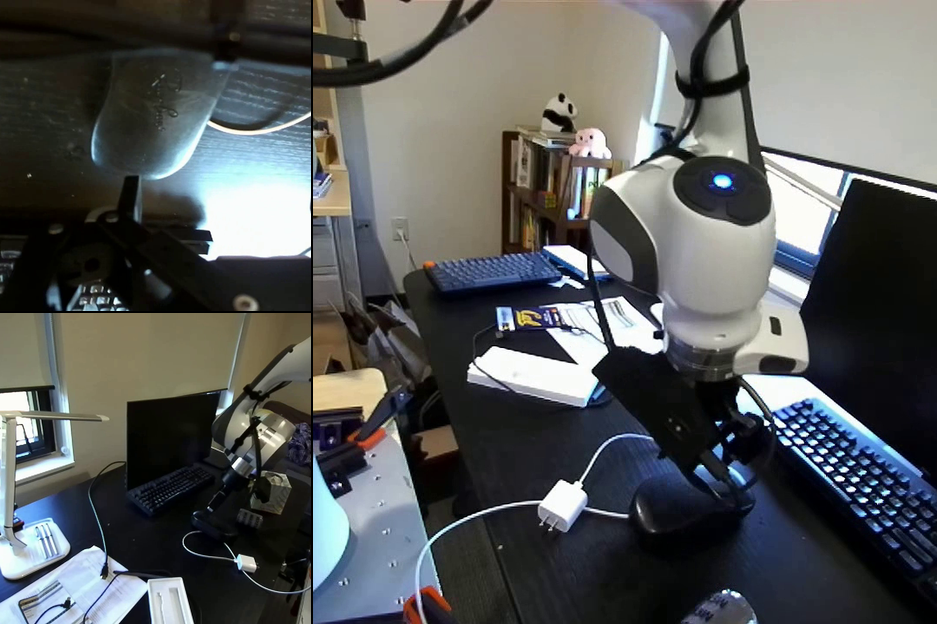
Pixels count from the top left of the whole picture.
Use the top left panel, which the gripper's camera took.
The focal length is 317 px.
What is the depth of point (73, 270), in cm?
11.2
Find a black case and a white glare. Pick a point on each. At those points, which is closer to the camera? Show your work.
Black case: at (154, 117), depth ≈ 21.3 cm
White glare: at (261, 216), depth ≈ 36.7 cm
Comparison: 21.3 < 36.7
Closer to the camera: black case
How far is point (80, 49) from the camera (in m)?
0.201
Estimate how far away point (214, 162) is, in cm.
29.4
